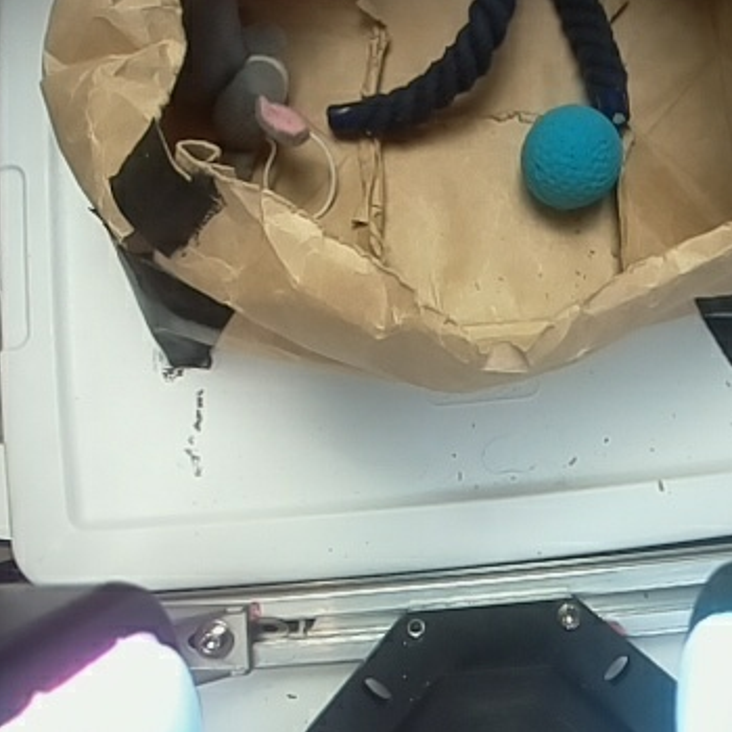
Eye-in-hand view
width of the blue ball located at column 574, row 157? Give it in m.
That'd be about 0.039 metres.
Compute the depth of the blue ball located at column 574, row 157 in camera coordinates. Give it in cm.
Somewhere near 26.0 centimetres.
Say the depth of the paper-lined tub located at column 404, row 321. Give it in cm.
16.1 centimetres or so.
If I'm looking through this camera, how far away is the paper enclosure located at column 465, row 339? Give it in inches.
Roughly 6.2 inches from the viewpoint.
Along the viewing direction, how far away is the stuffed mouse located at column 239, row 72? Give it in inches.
It's about 10.6 inches away.
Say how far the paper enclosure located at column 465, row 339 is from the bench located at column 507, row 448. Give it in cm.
Roughly 13.6 centimetres in a straight line.
